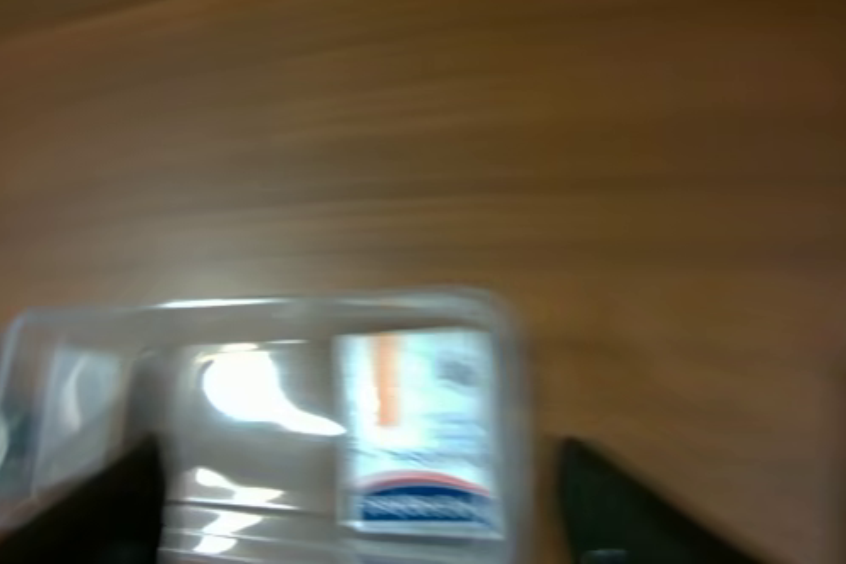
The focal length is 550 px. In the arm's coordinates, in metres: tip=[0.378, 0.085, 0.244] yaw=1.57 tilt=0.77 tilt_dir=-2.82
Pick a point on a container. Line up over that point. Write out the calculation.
Container: at (219, 371)
Spot straight below the gripper: (505, 433)
Error right in the image: about -0.204 m
Error up in the image: about 0.042 m
Image right, in the arm's axes = (cos(yaw), sin(yaw)) = (cos(1.57), sin(1.57)) = (0.001, 1.000)
Image up, in the arm's axes = (-sin(yaw), cos(yaw)) = (-1.000, 0.001)
Move = error right * image right + error up * image up = -0.204 * (0.001, 1.000) + 0.042 * (-1.000, 0.001) = (-0.042, -0.204) m
Target = tip + move = (0.378, 0.085) + (-0.042, -0.204) = (0.336, -0.119) m
Length of the move = sqrt((-0.042)^2 + (-0.204)^2) = 0.208 m
Lined up before moving (within 0.02 m)? 0.208 >= 0.02, so no
